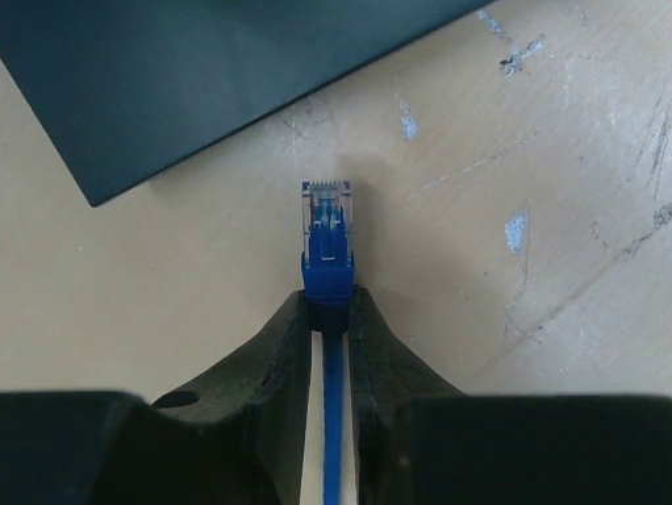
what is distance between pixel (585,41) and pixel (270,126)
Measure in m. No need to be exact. 0.08m
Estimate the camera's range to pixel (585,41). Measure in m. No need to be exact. 0.11m
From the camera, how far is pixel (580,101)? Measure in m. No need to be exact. 0.12m
